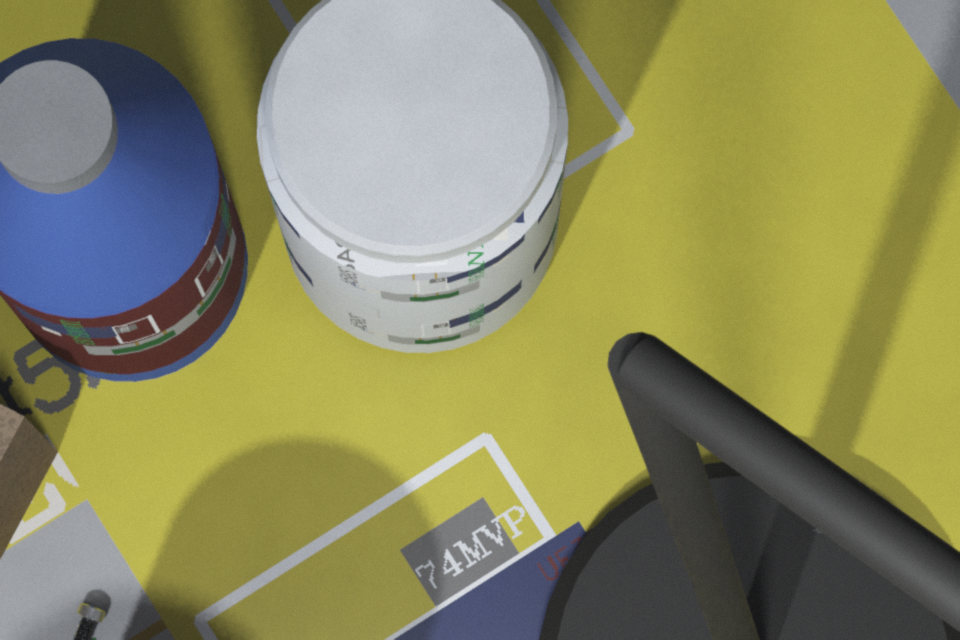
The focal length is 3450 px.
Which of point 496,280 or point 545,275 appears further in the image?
point 545,275

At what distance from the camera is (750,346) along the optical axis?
3.299 feet

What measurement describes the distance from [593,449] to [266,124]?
0.587 ft

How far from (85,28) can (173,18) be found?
0.026 m

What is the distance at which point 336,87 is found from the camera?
2.855 ft

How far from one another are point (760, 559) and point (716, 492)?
0.074ft

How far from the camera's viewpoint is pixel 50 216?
2.785 feet

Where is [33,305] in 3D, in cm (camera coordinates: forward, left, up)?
(88.7, 11.5, 0.4)

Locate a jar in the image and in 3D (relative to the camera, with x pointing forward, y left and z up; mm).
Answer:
[415,166], at (867, 16, 39)

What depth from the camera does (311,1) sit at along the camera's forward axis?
1.023 meters

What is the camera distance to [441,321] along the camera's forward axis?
94.9 centimetres

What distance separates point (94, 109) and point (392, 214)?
84 millimetres

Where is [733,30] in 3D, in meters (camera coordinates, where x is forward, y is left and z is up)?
(1.021, -0.075, 0.086)

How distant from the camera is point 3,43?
1.021m

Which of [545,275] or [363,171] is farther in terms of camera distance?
[545,275]

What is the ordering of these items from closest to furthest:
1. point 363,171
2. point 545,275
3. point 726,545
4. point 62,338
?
point 726,545 → point 363,171 → point 62,338 → point 545,275

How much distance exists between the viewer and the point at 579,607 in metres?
0.975

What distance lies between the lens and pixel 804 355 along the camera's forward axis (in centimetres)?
100.5
